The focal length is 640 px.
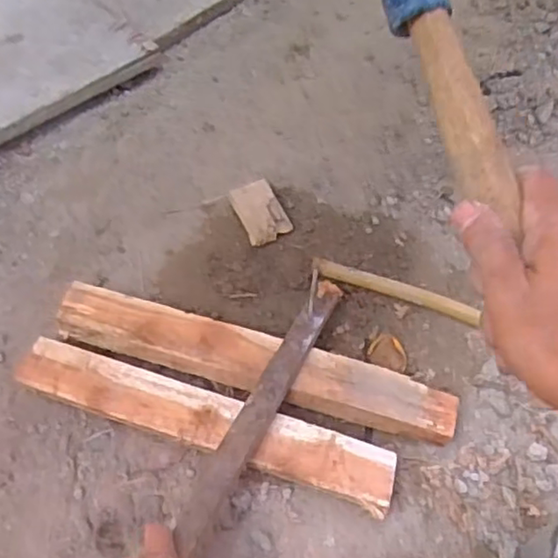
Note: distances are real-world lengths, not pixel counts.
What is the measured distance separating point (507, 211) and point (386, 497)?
0.394 m

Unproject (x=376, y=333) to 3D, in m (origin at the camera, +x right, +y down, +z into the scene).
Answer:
(0.118, 0.066, 0.777)

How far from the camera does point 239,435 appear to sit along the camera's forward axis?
0.626m

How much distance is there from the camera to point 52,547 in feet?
2.065

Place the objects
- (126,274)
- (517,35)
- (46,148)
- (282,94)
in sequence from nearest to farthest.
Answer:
(126,274) → (46,148) → (282,94) → (517,35)

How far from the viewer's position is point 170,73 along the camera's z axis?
102.1 centimetres

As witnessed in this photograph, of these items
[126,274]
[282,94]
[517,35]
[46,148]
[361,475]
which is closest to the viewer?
[361,475]

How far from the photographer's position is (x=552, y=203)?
316mm

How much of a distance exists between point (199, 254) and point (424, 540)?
42.4 cm

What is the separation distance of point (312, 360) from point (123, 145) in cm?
44.2

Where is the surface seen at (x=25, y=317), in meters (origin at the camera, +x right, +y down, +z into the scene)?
(-0.302, 0.046, 0.763)

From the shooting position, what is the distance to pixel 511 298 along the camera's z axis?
29.4cm

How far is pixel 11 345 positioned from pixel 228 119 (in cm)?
45.8

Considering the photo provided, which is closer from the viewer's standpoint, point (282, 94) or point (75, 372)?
point (75, 372)

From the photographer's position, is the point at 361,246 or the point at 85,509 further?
the point at 361,246

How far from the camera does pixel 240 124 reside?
3.189 feet

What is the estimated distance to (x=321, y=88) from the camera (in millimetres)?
1028

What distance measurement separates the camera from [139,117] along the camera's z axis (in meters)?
0.957

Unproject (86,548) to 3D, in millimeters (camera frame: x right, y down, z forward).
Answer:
(-188, 264, 630)

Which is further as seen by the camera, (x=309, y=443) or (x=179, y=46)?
(x=179, y=46)

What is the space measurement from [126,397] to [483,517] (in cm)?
38.7

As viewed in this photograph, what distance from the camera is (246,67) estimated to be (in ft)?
3.420

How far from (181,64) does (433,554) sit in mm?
797
